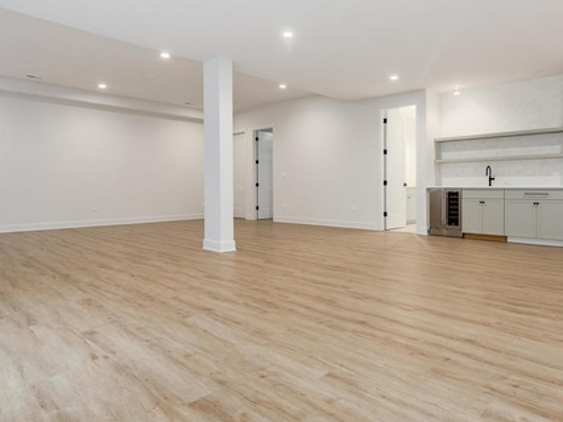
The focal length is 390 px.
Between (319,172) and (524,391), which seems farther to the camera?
(319,172)

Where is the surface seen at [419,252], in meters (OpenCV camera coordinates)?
(2.00, 0.59, 5.41)

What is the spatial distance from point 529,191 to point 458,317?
434 cm

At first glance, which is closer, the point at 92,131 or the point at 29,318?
the point at 29,318

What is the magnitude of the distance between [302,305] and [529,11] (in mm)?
3783

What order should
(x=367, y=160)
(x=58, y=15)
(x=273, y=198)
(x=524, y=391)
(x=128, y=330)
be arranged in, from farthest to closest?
1. (x=273, y=198)
2. (x=367, y=160)
3. (x=58, y=15)
4. (x=128, y=330)
5. (x=524, y=391)

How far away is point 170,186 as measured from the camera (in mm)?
10778

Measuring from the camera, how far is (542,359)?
2.01m

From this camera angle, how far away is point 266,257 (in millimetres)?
5194

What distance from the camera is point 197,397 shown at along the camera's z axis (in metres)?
1.82

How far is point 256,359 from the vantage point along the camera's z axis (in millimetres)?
2174

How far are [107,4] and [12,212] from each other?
244 inches

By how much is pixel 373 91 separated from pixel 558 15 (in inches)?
152

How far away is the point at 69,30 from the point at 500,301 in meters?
5.96

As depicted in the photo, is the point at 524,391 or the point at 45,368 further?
the point at 45,368

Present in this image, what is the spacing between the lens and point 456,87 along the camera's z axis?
23.0 ft

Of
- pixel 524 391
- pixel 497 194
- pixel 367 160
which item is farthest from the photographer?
pixel 367 160

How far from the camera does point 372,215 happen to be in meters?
8.18

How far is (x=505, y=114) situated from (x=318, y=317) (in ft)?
19.6

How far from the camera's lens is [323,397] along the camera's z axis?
176cm

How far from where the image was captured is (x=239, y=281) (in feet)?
12.9

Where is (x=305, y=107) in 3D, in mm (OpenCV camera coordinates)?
(615, -2555, 9347)

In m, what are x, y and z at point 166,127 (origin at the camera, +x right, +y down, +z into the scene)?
(-3.02, -2.27, 10.61)
